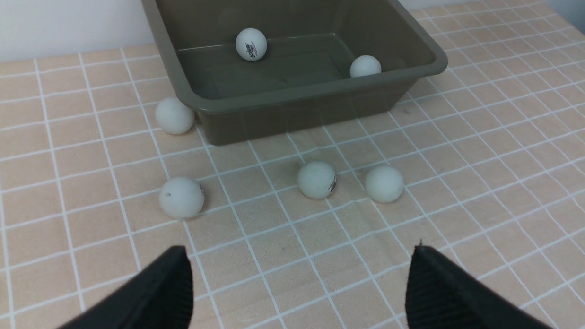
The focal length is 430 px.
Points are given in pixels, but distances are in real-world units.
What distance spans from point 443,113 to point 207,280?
15.09 inches

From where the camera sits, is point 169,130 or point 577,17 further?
point 577,17

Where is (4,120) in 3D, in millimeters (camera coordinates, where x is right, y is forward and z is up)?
(-294, 438, 45)

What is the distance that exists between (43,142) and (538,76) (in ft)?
2.277

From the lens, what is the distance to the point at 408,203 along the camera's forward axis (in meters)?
0.467

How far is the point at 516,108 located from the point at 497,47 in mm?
148

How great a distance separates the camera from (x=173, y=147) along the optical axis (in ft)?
1.491

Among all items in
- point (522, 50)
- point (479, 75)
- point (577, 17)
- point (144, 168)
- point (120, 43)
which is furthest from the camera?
point (577, 17)

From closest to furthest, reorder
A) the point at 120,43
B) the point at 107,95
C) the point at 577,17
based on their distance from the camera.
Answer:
the point at 107,95 → the point at 120,43 → the point at 577,17

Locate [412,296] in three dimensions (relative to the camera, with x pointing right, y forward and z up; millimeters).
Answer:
(30, 106, -33)

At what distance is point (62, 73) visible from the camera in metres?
0.493

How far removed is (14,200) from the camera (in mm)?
384

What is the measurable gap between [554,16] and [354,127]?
57.4 cm

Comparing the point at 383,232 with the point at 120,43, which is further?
the point at 120,43

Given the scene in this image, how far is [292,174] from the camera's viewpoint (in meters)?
0.461

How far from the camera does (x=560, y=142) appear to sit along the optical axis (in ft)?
1.917

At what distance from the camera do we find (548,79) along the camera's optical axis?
26.71 inches

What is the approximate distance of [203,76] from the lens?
528 millimetres

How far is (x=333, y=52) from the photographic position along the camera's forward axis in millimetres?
610

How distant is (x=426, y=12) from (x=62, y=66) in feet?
1.877

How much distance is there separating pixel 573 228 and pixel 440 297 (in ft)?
1.620

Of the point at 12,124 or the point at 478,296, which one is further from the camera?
the point at 12,124

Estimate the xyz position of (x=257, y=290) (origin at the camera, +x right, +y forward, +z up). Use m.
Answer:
(-0.030, 0.373, -0.111)
